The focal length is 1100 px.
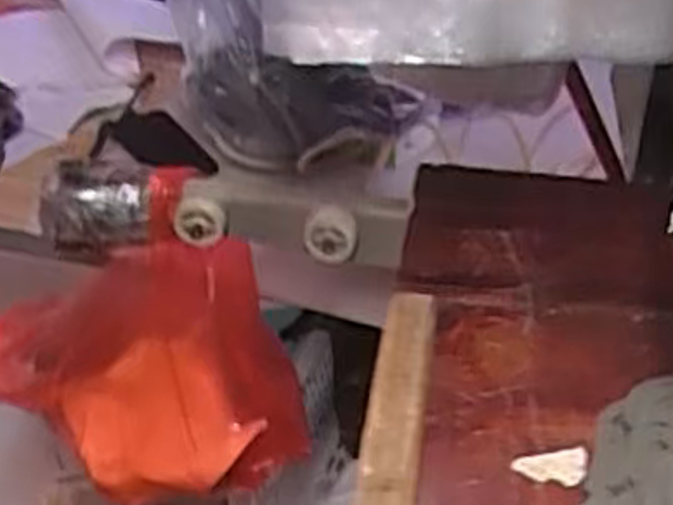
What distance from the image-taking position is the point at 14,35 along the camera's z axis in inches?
54.00

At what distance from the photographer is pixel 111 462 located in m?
1.092

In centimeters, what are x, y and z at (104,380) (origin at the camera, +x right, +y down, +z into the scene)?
(-22.0, 12.3, 106.6)

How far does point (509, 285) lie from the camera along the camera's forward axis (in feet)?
2.590

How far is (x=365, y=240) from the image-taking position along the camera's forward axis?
3.024 ft

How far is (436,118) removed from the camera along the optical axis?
1195 millimetres

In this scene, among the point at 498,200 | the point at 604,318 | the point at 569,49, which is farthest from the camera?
the point at 498,200

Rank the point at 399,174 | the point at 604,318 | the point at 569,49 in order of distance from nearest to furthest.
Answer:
the point at 569,49 < the point at 604,318 < the point at 399,174

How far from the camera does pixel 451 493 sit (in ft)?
2.034

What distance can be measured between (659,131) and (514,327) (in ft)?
1.566

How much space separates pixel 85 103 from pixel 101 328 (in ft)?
1.230

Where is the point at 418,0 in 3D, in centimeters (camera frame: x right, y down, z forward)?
(4.9, -15.1, 65.5)

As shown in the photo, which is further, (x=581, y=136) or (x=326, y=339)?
(x=326, y=339)

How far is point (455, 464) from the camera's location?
642mm

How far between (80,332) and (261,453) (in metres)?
0.213

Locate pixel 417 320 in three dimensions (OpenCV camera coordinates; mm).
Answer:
(52, 44, 704)

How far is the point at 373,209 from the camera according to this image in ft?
2.964

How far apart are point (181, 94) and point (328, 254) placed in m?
0.464

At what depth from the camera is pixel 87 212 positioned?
0.898 metres

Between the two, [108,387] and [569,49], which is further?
[108,387]

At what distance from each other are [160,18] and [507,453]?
3.028 ft

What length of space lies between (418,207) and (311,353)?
534 mm

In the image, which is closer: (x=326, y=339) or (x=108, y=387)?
(x=108, y=387)
